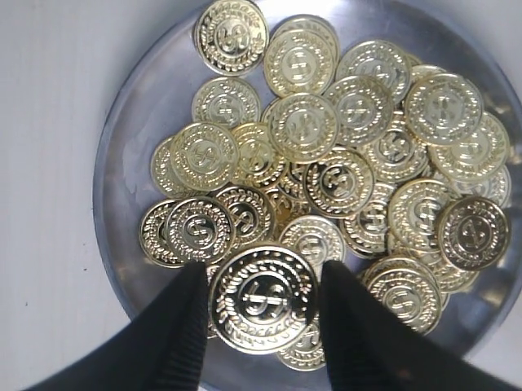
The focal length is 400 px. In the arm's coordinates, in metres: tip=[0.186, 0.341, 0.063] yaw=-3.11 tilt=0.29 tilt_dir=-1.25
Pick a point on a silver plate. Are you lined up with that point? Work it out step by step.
Silver plate: pixel (151, 107)
Where the gripper would land: (264, 291)
Offset right in the picture ~ -0.061 m
Offset up in the picture ~ 0.061 m
Picture right, in the arm's axes = (cos(yaw), sin(yaw)) = (cos(-3.11), sin(-3.11)) = (-1.000, -0.032)
Picture up, in the arm's axes = (-sin(yaw), cos(yaw)) = (0.032, -1.000)
Move = offset right * picture right + offset up * picture up = -0.061 * (-1.000, -0.032) + 0.061 * (0.032, -1.000) = (0.063, -0.059) m
Goal = tip + move = (0.186, 0.341) + (0.063, -0.059) = (0.249, 0.282) m
Distance to move = sqrt(0.063**2 + (-0.059)**2) = 0.086 m
Lined up (within 0.02 m)? 0.086 >= 0.02, so no
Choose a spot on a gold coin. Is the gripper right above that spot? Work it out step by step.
Gold coin: pixel (231, 30)
Where the gripper would land: (264, 291)
Offset right in the picture ~ -0.022 m
Offset up in the picture ~ 0.097 m
Picture right, in the arm's axes = (cos(yaw), sin(yaw)) = (cos(-3.11), sin(-3.11)) = (-1.000, -0.032)
Picture up, in the arm's axes = (-sin(yaw), cos(yaw)) = (0.032, -1.000)
Move = offset right * picture right + offset up * picture up = -0.022 * (-1.000, -0.032) + 0.097 * (0.032, -1.000) = (0.025, -0.096) m
Goal = tip + move = (0.186, 0.341) + (0.025, -0.096) = (0.211, 0.245) m
Distance to move = sqrt(0.025**2 + (-0.096)**2) = 0.099 m
Lined up (within 0.02 m)? 0.099 >= 0.02, so no
